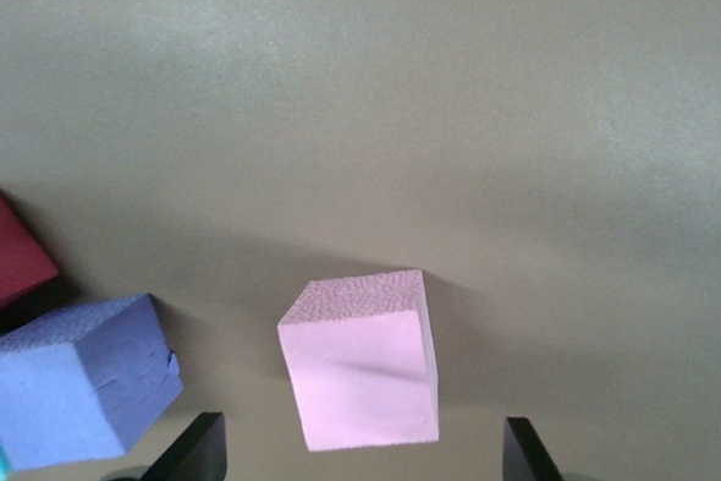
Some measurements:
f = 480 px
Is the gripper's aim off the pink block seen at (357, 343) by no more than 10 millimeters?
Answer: No
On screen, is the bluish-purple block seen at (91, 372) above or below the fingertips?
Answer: Above
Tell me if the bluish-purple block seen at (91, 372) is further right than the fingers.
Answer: No
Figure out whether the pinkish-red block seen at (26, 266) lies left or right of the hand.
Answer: Left
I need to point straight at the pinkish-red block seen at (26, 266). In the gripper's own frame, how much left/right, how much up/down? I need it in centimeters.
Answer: 18.4 centimeters to the left, 5.3 centimeters up
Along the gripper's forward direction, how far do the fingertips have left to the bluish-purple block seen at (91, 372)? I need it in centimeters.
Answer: About 5.2 centimeters
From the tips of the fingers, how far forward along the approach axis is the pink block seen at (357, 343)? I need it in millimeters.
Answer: About 34 millimeters
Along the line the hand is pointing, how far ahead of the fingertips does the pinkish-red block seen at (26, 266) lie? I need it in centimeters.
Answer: About 8.8 centimeters
